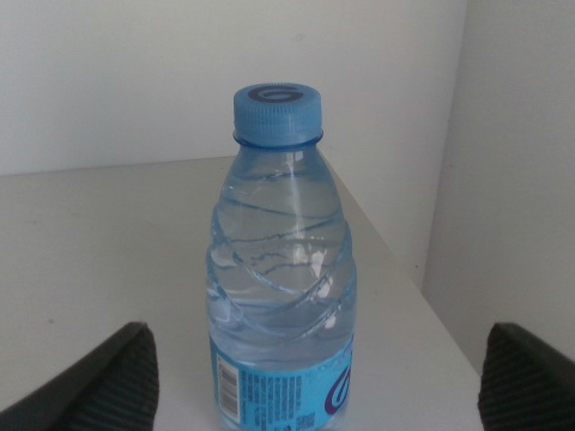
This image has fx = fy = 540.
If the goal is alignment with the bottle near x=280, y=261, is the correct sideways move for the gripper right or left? left
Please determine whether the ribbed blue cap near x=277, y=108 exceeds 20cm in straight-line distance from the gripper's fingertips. no
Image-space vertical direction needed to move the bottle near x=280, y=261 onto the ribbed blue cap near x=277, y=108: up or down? up
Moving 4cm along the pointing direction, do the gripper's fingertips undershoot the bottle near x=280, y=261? yes
